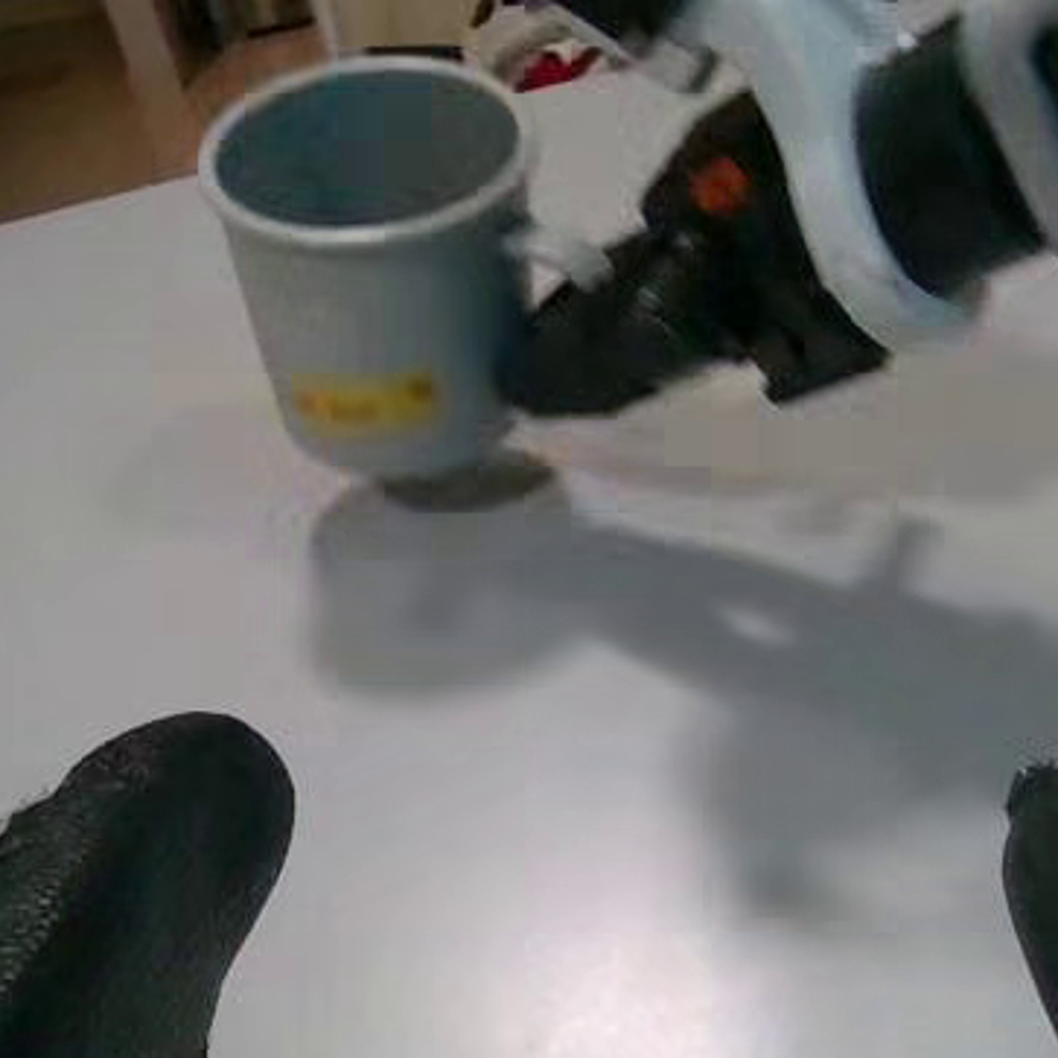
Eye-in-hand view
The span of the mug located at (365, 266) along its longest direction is 108 mm.
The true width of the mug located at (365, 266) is 76 mm.
